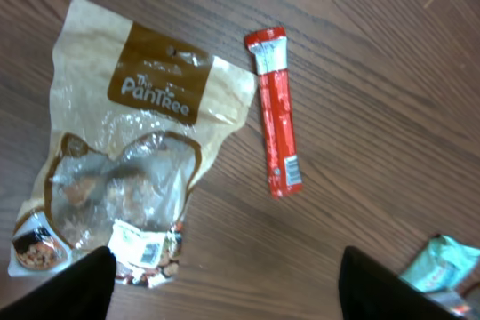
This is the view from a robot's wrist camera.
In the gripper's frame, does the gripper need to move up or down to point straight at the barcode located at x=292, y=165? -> Go down.
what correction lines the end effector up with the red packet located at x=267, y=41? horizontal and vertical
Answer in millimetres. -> Slide 37 mm right and 56 mm up.
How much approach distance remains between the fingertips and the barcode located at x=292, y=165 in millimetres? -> Estimated 183 mm.
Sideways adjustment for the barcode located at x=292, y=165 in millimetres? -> I'd say 68 mm right.
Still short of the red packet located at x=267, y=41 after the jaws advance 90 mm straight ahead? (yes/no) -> yes
